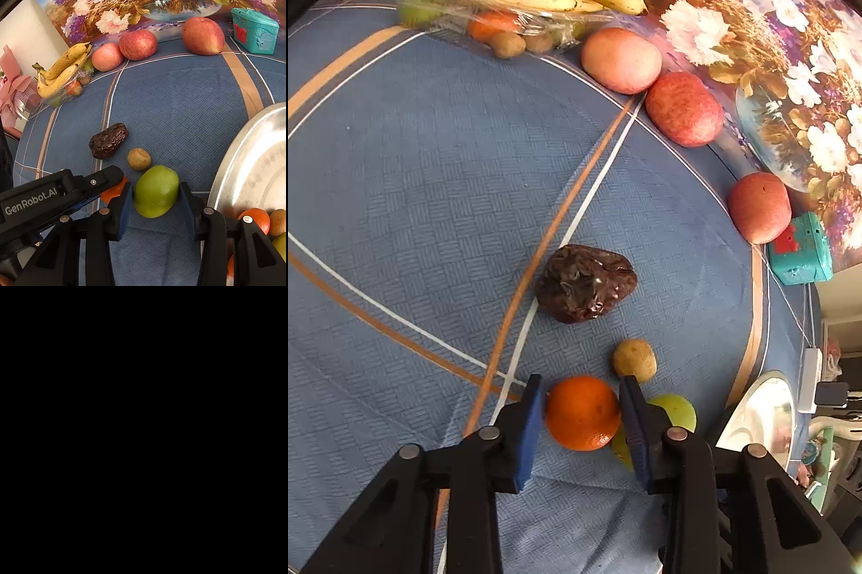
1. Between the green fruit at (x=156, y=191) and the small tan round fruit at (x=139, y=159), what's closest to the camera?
It's the green fruit.
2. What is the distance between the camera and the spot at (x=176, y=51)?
I'd say 21.0 cm.
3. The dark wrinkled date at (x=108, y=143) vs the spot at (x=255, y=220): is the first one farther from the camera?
yep
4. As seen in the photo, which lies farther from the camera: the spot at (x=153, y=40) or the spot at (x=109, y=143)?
That's the spot at (x=153, y=40).
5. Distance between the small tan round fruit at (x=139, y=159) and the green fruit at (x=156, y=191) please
approx 4.5 cm
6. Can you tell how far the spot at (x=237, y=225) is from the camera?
Roughly 5.6 cm.
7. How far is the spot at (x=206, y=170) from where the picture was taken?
Roughly 12.1 cm.
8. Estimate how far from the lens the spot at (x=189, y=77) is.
Looks like 16.8 cm.
